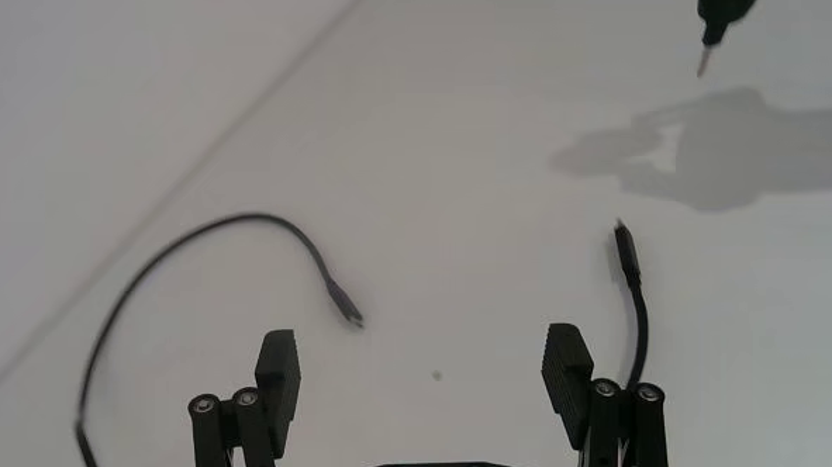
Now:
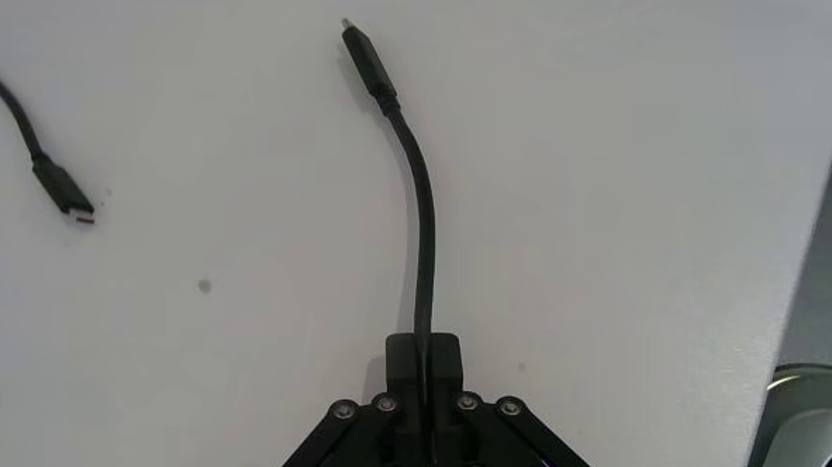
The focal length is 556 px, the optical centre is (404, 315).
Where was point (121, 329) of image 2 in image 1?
[380, 396]
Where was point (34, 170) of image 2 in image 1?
[327, 290]
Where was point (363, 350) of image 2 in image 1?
[544, 428]
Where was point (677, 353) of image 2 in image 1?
[780, 458]
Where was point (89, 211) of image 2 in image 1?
[360, 320]
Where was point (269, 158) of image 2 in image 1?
[480, 296]
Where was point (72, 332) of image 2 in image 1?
[347, 394]
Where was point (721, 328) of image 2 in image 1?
[817, 444]
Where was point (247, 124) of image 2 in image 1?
[465, 273]
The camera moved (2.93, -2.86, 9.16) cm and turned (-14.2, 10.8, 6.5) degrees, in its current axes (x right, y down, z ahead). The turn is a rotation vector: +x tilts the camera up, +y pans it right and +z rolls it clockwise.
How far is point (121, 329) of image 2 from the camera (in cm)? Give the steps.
In image 1: (380, 396)
Lens distortion: small
Without the rotation = (380, 396) rotated by (14.2, -10.8, -6.5) degrees = (275, 266)
Shift in x = 275 - 121 = 154 px
Pixels from centre = 275 - 404 = -129 px
Depth = (focal length * move right - pixels from centre * move ahead) / shift = (556 * 2.93 - (-129) * 9.16) / 154 = (1629.08 - (-1181.64)) / 154 = 2810.72 / 154 = 18.3 cm
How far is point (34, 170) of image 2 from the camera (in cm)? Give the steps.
In image 1: (327, 290)
Lens distortion: small
Without the rotation = (327, 290) rotated by (14.2, -10.8, -6.5) degrees = (199, 159)
Shift in x = 199 - 34 = 165 px
Pixels from centre = 199 - 404 = -205 px
Depth = (focal length * move right - pixels from centre * move ahead) / shift = (556 * 2.93 - (-205) * 9.16) / 165 = (1629.08 - (-1877.8)) / 165 = 3506.88 / 165 = 21.3 cm
